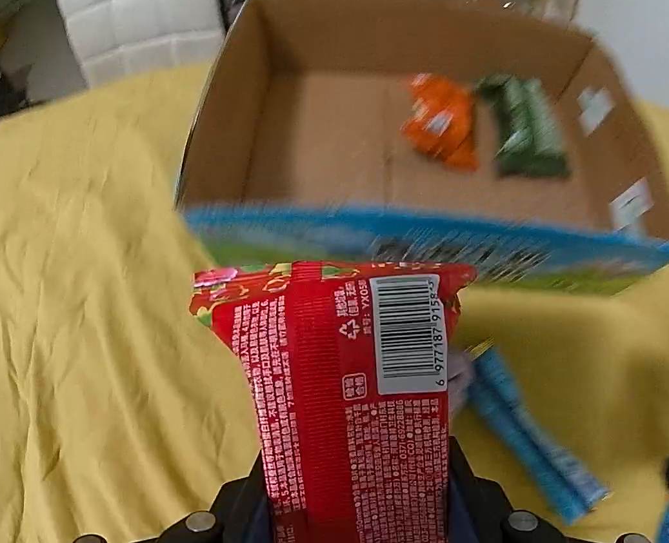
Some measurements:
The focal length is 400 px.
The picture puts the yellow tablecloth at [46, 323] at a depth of 0.300 m.
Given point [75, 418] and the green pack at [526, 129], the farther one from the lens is the green pack at [526, 129].
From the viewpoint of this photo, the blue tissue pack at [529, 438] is 0.240 m away.
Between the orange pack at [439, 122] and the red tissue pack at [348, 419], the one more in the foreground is the red tissue pack.
